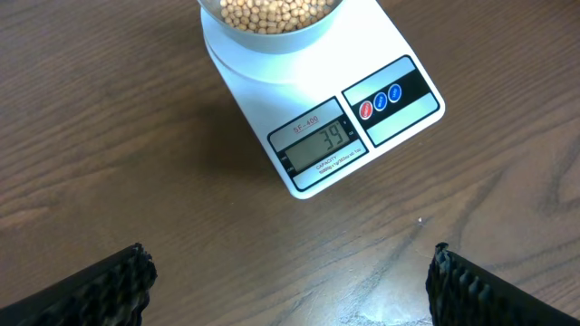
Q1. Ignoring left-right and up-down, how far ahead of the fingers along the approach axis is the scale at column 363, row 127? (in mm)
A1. 163 mm

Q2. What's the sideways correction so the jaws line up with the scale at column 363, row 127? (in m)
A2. Right by 0.060 m

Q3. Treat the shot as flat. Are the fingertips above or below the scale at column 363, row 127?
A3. Below

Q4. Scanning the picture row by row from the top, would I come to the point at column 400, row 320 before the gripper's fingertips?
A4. No

